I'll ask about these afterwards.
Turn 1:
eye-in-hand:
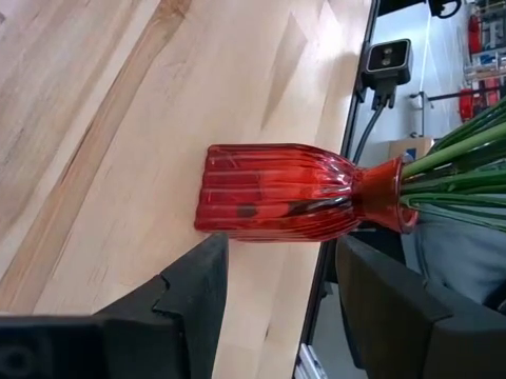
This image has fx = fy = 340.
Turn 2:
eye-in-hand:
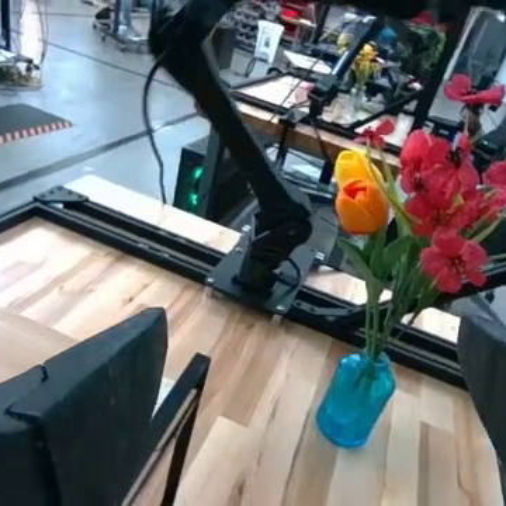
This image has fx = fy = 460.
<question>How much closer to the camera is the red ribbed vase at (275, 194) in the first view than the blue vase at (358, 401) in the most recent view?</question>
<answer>29.4 centimeters.</answer>
